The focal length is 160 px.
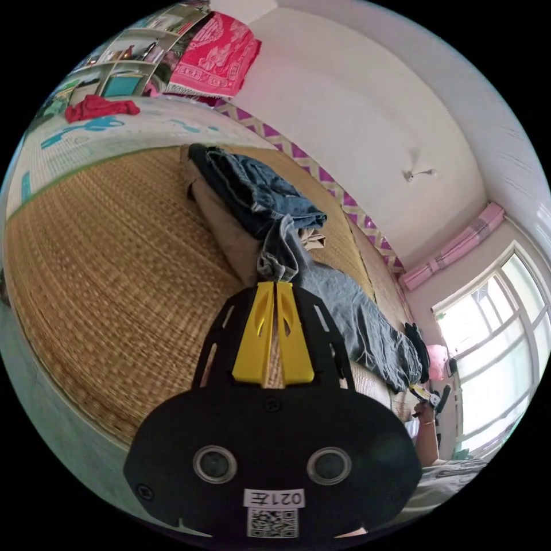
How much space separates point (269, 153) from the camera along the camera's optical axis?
108.6 centimetres

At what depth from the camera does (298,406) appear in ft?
0.149

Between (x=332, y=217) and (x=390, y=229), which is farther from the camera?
(x=390, y=229)

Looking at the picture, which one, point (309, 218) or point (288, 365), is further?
point (309, 218)

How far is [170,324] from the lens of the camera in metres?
0.164

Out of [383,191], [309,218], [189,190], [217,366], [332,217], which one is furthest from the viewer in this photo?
[383,191]

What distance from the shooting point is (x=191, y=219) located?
0.269 meters

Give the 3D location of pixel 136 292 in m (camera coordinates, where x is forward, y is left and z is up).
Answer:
(0.153, 0.170, -0.015)

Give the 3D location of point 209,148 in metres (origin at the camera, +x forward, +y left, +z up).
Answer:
(0.258, 0.143, 0.278)

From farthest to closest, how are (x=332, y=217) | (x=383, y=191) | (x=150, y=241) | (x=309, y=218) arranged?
(x=383, y=191)
(x=332, y=217)
(x=309, y=218)
(x=150, y=241)

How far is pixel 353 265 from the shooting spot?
0.740m

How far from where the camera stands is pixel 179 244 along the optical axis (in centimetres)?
22.9

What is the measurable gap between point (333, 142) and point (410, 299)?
7.685 feet

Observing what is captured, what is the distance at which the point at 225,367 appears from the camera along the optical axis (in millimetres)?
64

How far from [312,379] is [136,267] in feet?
0.764

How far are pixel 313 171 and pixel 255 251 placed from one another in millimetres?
1966

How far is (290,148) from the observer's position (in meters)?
1.558

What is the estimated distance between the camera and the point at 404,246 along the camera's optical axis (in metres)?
1.967

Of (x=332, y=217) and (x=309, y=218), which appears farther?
(x=332, y=217)

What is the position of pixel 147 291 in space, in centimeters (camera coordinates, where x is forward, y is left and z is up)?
(16.4, 16.0, -1.4)

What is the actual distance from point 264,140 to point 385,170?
4.827 feet

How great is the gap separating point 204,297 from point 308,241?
0.339 m

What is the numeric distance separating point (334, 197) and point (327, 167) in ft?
1.270
